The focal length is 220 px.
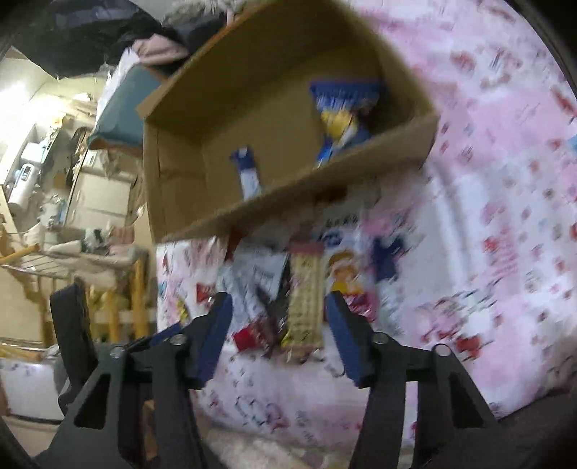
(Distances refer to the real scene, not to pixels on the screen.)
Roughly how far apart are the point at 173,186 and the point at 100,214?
252.0cm

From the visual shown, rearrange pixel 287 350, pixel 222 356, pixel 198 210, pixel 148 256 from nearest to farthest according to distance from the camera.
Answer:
pixel 287 350 → pixel 222 356 → pixel 198 210 → pixel 148 256

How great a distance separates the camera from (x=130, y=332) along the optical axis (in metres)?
1.312

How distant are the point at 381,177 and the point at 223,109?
234mm

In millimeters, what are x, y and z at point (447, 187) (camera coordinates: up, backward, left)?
(43, -138, -135)

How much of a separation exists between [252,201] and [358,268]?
0.096m

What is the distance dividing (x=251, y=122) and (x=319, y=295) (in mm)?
225

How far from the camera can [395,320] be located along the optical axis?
15.0 centimetres

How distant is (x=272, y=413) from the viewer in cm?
19.3

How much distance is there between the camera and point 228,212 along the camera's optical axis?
0.163m

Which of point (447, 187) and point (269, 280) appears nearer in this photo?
point (447, 187)

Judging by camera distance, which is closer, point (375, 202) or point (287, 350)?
point (375, 202)

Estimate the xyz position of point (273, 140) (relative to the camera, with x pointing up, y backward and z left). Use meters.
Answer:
(0.116, -0.240, 0.007)

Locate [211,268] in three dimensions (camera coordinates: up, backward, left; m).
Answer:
(-0.039, -0.298, 0.094)

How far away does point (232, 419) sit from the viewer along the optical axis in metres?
0.232

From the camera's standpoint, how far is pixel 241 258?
0.238 metres

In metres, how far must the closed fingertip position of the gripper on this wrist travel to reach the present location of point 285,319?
0.083

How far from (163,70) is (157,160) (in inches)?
31.69

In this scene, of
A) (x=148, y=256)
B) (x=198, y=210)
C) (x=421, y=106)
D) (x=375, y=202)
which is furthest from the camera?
(x=148, y=256)

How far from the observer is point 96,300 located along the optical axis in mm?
1411

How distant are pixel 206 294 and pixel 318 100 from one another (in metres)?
0.261

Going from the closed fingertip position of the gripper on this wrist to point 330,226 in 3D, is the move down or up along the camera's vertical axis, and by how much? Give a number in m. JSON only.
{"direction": "up", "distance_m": 0.049}

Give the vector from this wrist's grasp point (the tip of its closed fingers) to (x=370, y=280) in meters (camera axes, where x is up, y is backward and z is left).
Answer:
(0.004, -0.037, -0.072)

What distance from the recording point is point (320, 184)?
160 mm

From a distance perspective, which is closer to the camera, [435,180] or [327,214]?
[435,180]

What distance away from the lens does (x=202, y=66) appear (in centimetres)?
18.2

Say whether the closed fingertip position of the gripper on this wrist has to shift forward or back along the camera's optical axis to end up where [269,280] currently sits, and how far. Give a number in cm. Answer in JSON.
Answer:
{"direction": "forward", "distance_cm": 7.7}
